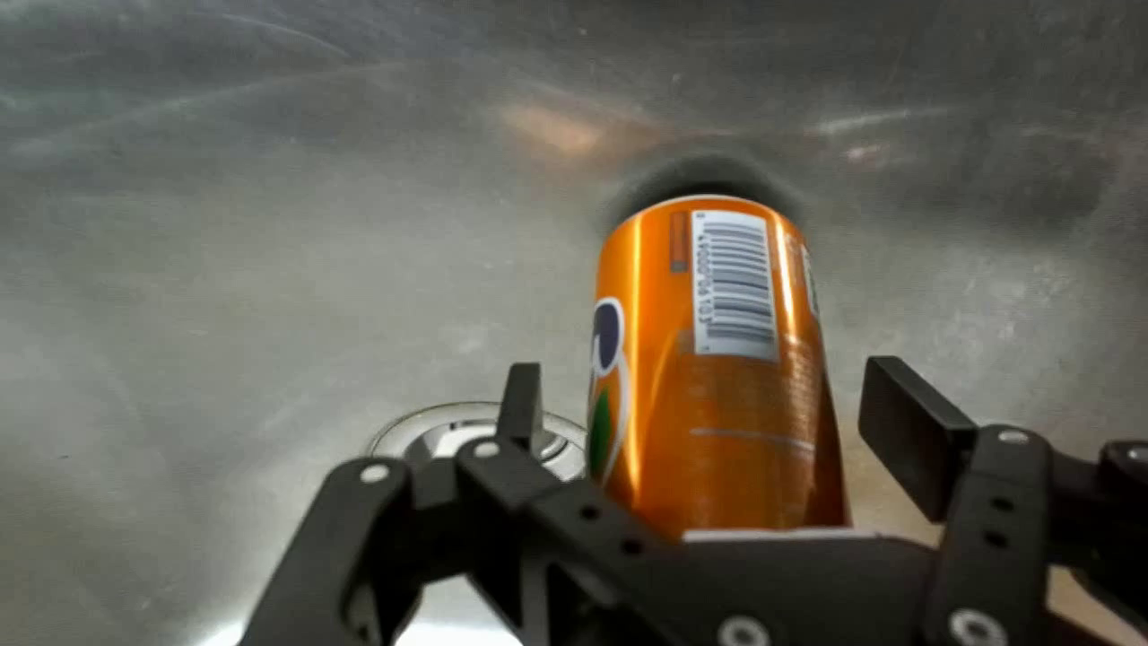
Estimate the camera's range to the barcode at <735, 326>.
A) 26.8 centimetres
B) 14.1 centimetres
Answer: B)
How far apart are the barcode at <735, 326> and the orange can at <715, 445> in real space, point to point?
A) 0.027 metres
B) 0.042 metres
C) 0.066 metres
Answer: A)
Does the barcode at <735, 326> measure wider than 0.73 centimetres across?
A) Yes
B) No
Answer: A)
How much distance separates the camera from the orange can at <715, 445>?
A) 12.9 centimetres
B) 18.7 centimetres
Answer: A)
